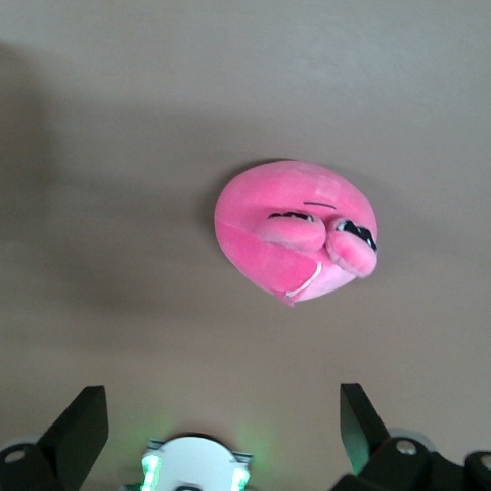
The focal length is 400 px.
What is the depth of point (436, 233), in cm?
52.6
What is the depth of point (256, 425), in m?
0.672
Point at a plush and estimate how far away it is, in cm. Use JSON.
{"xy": [296, 227], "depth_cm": 33.8}
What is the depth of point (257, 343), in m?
0.607
